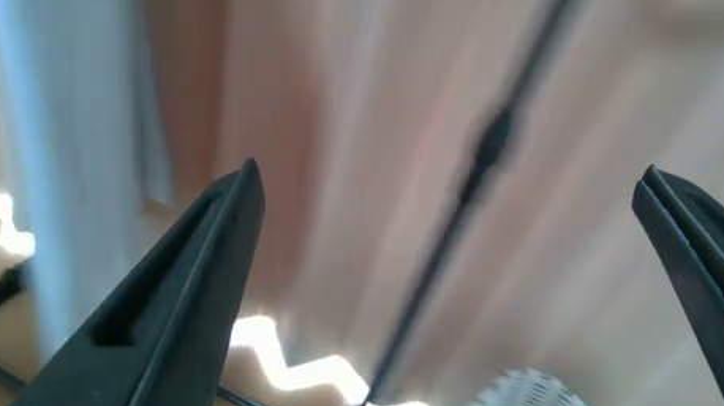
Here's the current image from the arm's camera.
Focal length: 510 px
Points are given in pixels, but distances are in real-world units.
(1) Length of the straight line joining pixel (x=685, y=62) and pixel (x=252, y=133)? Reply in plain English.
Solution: Close to 58.2 cm.
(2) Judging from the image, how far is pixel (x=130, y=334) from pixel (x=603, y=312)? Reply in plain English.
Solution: Roughly 82.2 cm.
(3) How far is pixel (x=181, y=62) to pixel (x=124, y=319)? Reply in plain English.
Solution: Looks like 72.2 cm.
